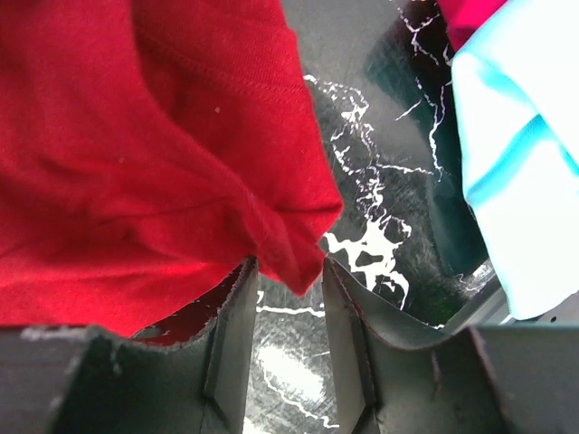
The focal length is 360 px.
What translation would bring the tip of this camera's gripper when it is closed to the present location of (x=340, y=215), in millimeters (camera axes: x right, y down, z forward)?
(26, -22, 30)

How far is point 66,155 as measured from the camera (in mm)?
122

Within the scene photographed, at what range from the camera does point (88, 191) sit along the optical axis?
0.419ft

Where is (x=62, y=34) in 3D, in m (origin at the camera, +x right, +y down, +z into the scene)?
(-0.069, -0.056, 0.106)

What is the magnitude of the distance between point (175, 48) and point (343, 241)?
116 millimetres

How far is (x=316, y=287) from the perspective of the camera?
7.46 inches

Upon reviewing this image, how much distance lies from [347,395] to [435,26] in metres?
0.160

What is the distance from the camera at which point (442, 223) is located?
0.205 meters

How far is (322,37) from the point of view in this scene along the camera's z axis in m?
0.146

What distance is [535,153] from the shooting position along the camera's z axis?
0.162m

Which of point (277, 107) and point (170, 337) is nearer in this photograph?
point (170, 337)

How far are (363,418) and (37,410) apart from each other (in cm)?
6.0

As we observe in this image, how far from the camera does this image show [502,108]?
0.148 meters

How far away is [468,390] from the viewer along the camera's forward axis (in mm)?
35

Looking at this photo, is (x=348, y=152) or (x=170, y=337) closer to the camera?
(x=170, y=337)

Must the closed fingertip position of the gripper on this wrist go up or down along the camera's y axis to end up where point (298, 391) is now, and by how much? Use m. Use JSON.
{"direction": "down", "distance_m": 0.084}

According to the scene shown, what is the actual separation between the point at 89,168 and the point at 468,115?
156 mm

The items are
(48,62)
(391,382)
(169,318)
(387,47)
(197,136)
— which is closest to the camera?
(391,382)

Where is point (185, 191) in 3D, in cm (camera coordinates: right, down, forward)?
(-4.2, -1.1, 13.6)

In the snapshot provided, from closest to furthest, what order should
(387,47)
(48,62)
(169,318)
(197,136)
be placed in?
(169,318) → (48,62) → (197,136) → (387,47)

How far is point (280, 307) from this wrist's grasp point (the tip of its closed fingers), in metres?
0.046

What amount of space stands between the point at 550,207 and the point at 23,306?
237 mm

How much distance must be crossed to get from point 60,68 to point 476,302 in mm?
260

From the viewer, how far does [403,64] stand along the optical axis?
0.532 feet

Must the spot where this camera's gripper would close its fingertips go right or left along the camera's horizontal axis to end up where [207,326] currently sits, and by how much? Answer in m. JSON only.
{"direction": "left", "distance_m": 0.017}

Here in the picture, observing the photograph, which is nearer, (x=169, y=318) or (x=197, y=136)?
(x=169, y=318)

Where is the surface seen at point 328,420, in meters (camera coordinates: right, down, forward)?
(0.024, 0.132, 0.233)
